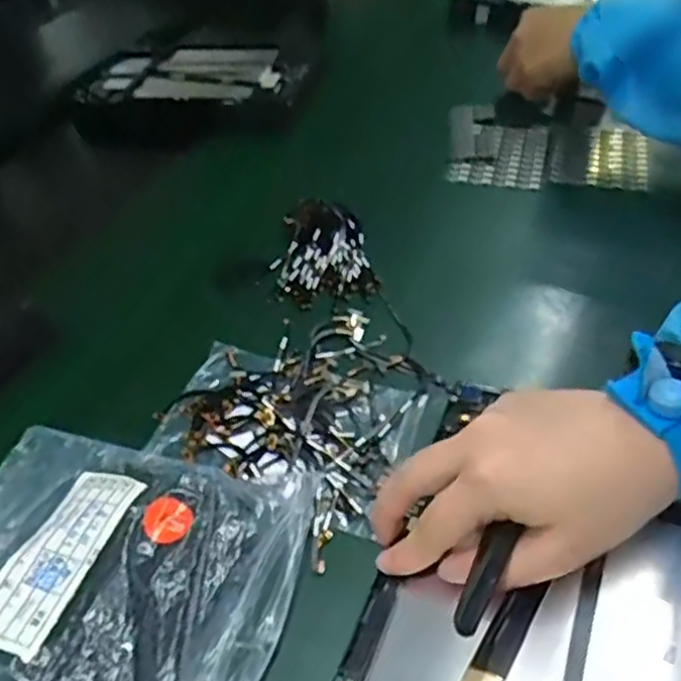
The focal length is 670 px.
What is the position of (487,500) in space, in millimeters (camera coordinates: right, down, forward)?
(57, 62, 262)

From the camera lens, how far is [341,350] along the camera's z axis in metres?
0.440

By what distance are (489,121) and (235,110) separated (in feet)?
0.818

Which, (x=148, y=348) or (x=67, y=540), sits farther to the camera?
(x=148, y=348)

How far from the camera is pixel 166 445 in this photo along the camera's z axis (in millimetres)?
393

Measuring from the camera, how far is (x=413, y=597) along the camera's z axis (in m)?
0.293

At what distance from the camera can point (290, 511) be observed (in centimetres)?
33.6

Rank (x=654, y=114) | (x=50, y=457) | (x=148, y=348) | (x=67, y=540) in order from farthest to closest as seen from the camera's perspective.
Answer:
(x=654, y=114)
(x=148, y=348)
(x=50, y=457)
(x=67, y=540)

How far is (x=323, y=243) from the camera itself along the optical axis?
507 millimetres

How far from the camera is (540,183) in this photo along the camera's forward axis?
566mm

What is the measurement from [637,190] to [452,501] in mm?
390

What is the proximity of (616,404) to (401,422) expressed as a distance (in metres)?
0.142

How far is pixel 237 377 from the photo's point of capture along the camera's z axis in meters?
0.423

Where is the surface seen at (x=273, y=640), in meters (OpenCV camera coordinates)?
(-0.030, 0.136, 0.307)

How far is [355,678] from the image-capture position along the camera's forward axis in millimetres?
274

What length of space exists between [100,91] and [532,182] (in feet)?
1.572

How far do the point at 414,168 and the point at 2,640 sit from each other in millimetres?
460

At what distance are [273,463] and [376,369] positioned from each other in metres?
0.092

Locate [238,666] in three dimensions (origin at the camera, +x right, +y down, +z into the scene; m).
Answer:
(-0.045, 0.145, 0.301)

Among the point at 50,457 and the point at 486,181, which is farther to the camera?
the point at 486,181

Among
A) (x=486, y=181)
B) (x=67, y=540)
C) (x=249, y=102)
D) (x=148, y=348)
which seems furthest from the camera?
(x=249, y=102)

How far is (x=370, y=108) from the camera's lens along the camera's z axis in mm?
597

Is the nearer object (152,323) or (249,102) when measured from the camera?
(152,323)
